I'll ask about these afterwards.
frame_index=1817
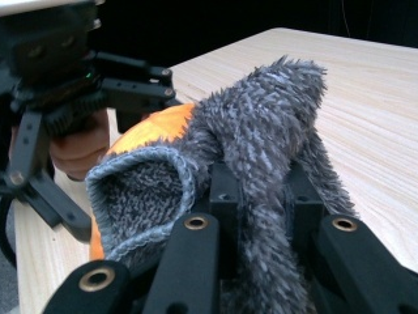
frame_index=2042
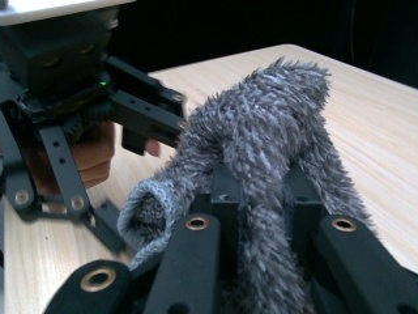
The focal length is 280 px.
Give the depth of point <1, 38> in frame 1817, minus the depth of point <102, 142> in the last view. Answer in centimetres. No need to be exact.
-4
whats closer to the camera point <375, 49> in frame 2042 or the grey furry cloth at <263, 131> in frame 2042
grey furry cloth at <263, 131> in frame 2042
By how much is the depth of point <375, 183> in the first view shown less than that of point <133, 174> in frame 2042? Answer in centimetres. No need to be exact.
9
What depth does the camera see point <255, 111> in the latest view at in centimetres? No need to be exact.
9
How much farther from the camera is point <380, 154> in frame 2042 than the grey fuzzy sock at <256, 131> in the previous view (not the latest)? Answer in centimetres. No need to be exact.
24
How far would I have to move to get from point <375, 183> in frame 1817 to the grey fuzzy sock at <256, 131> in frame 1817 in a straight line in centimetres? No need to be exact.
20
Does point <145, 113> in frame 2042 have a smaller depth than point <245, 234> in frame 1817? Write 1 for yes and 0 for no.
0
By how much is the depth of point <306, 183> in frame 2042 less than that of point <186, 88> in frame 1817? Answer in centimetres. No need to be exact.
41
